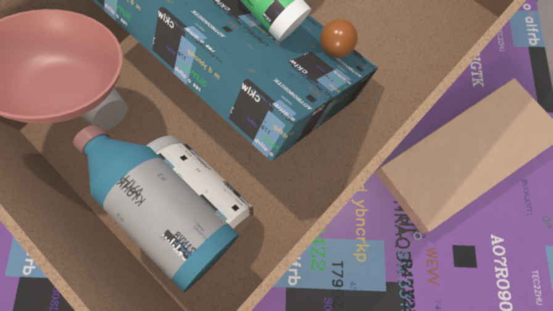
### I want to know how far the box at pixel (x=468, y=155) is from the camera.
~435 millimetres.

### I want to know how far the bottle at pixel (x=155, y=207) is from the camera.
~304 millimetres.

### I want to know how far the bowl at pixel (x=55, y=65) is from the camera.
~392 millimetres.

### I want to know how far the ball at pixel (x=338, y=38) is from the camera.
~389 millimetres.

